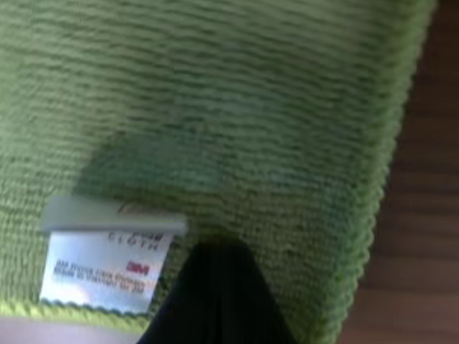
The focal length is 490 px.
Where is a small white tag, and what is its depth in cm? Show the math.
Location: (103, 265)
Opposite edges: (48, 259), (159, 275)
Span in pixels = √((159 − 48)² + (275 − 259)²) = 112 px
Real span ≈ 2.0 cm
Depth = focal length × real span / span in pixels = 490 × 2.0 / 112 = 8.8 cm
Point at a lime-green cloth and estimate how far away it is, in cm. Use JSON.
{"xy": [87, 12], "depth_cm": 8.0}
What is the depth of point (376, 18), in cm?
8.4
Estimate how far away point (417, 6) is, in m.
0.084
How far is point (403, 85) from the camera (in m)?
0.088
